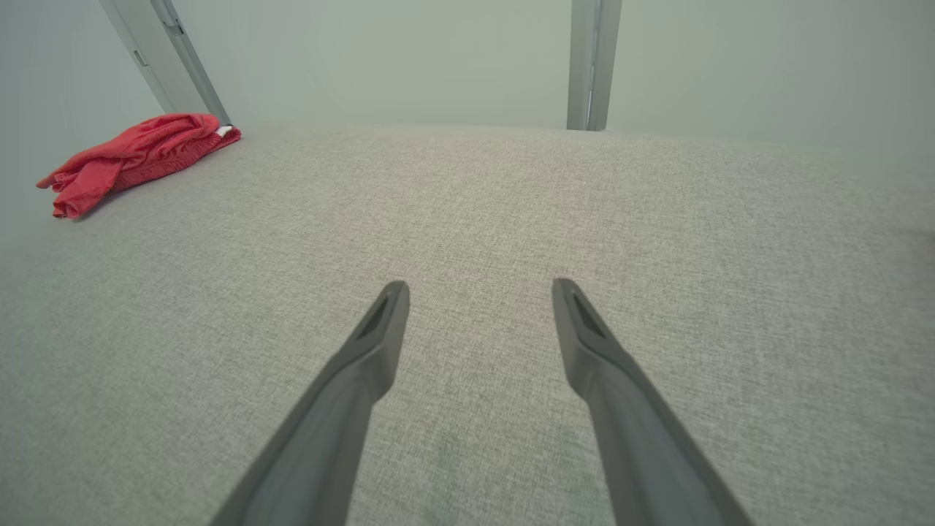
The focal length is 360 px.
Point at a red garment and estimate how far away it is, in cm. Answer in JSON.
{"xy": [161, 147], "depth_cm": 39.8}
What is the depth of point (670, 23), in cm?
53.2
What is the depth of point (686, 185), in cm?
26.4
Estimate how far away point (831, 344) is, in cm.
15.7
